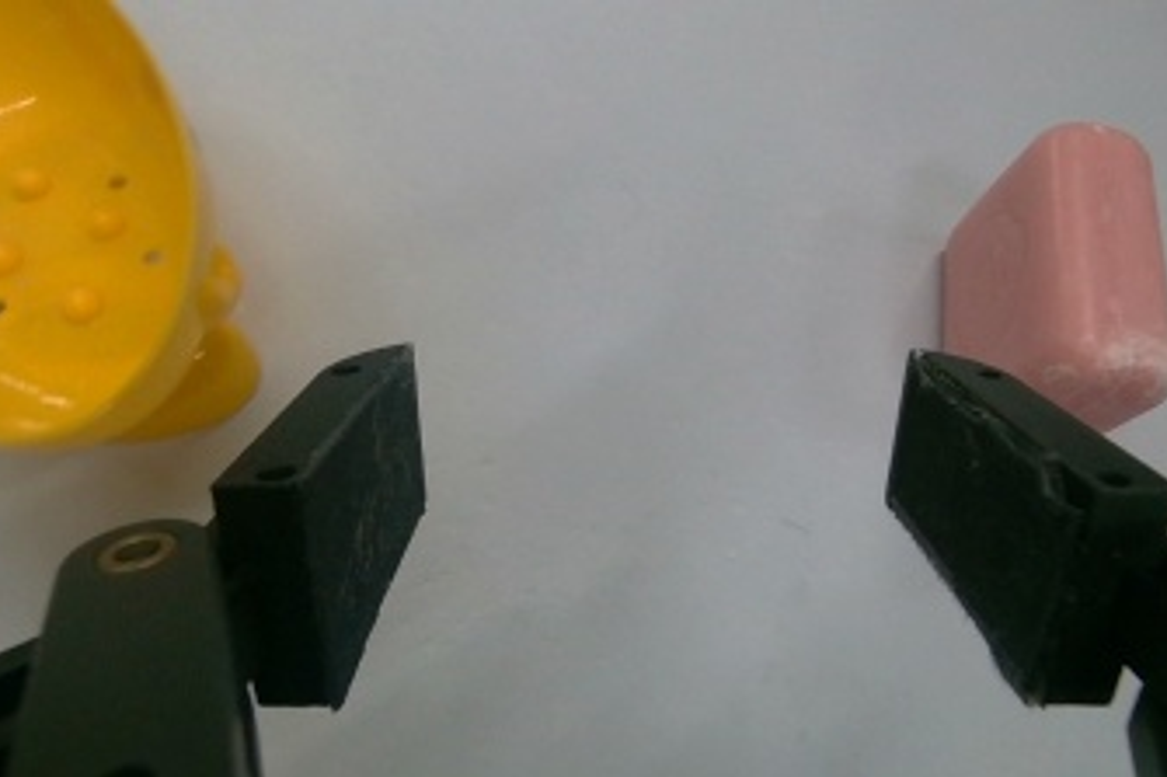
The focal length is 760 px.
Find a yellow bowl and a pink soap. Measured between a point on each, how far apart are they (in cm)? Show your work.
Yellow bowl: pixel (57, 287), depth: about 16.0 cm
Pink soap: pixel (1057, 311), depth: about 16.3 cm
Offset in the image plane: about 21.6 cm
Depth offset = 16.3 - 16.0 = 0.3 cm
Straight-line distance = sqrt(offset in the image plane^2 + depth offset^2) = sqrt(21.6^2 + 0.3^2) = 21.6 cm
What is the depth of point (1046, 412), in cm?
8.7
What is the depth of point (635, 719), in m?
0.160
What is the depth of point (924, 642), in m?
0.177
